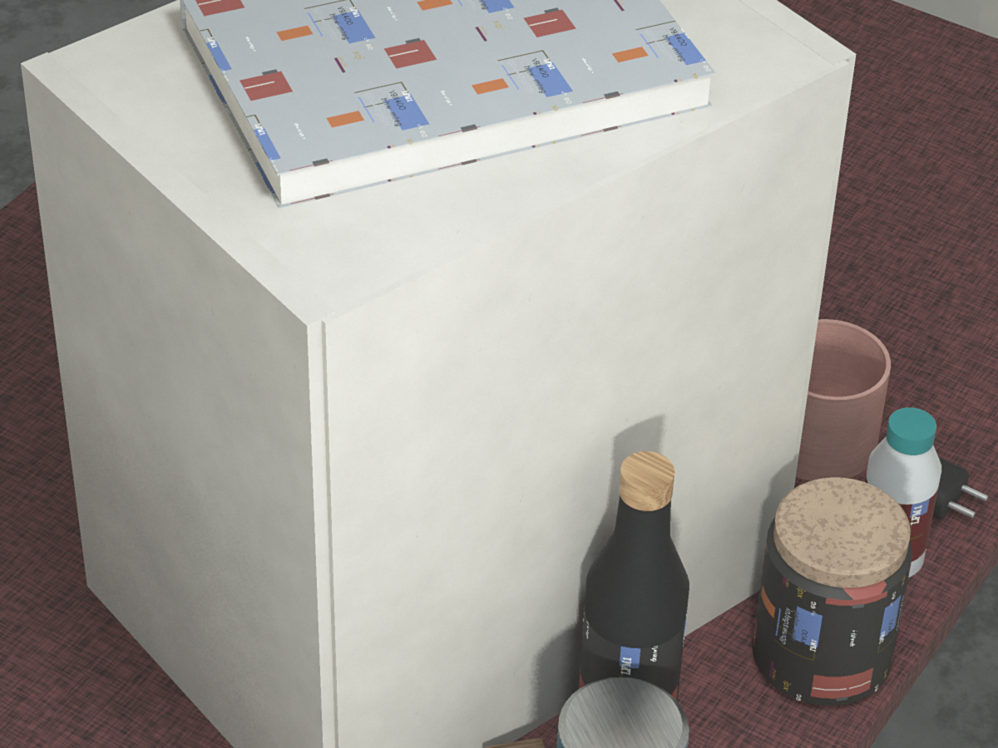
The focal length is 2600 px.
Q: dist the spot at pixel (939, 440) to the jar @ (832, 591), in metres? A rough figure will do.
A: Straight-line distance, the spot at pixel (939, 440) to the jar @ (832, 591): 0.3 metres.
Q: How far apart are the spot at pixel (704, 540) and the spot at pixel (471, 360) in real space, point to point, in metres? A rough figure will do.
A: In the real scene, the spot at pixel (704, 540) and the spot at pixel (471, 360) are separated by 0.3 metres, point to point.
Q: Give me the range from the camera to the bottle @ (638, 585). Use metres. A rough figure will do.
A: Relative to the camera, the bottle @ (638, 585) sits at a depth of 1.5 metres.
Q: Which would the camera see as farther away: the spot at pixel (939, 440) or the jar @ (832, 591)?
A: Between the jar @ (832, 591) and the spot at pixel (939, 440), the one that lies farther from the camera is the spot at pixel (939, 440).
